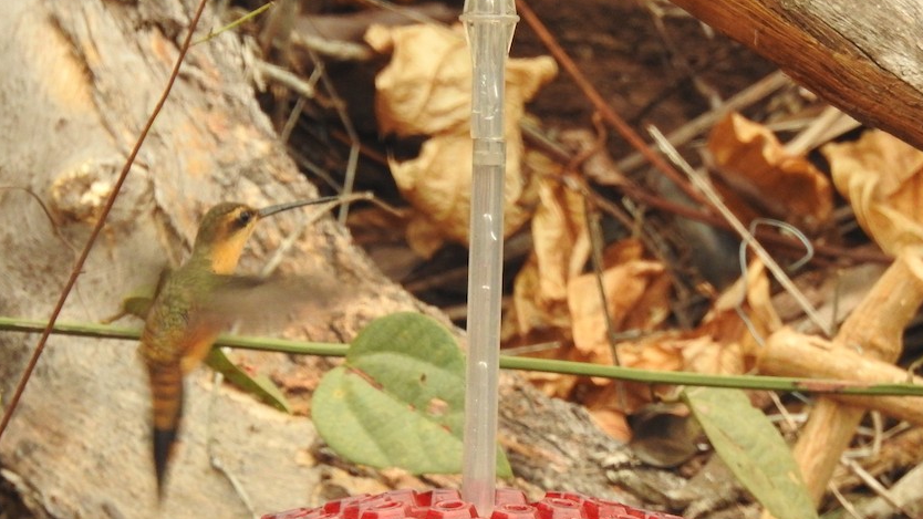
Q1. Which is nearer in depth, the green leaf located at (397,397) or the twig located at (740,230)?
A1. The green leaf is nearer.

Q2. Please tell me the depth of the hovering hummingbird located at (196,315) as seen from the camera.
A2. I'd say 58.2 cm.

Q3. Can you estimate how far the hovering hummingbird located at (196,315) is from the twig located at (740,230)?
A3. 25.9 cm or so.

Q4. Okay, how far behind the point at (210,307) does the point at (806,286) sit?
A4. Around 23.6 cm deeper.

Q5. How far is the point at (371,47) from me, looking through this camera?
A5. Roughly 82.8 cm.

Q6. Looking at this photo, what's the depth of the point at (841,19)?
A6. Maybe 52.7 cm.

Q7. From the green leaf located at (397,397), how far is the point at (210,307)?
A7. 6.3 cm

